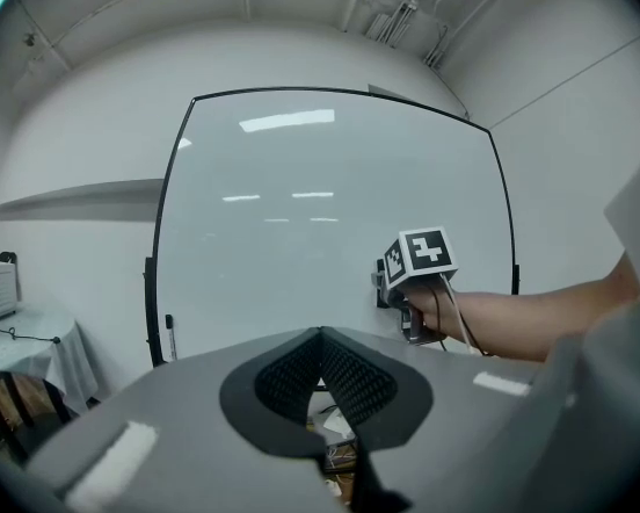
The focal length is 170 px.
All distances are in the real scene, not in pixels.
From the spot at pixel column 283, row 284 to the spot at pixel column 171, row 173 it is 48 cm.
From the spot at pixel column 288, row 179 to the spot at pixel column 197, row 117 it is 41 cm.
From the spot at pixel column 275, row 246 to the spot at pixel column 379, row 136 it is 43 cm.
